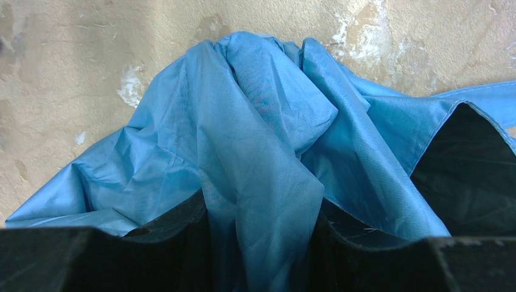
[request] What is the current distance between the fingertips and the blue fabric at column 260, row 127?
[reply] approximately 77 mm
